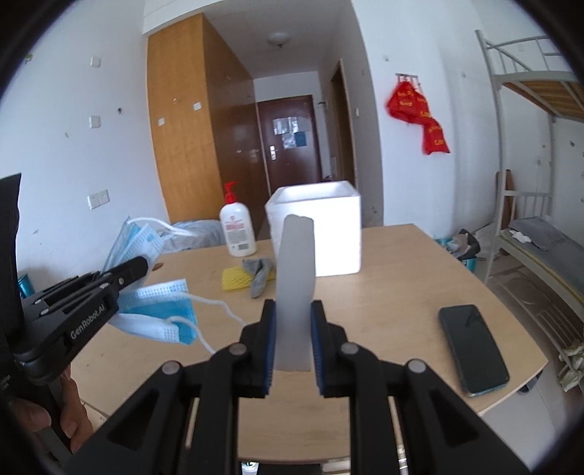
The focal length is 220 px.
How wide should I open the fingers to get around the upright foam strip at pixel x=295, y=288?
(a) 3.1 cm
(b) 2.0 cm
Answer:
b
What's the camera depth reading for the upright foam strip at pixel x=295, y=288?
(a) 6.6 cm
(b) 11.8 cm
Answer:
b
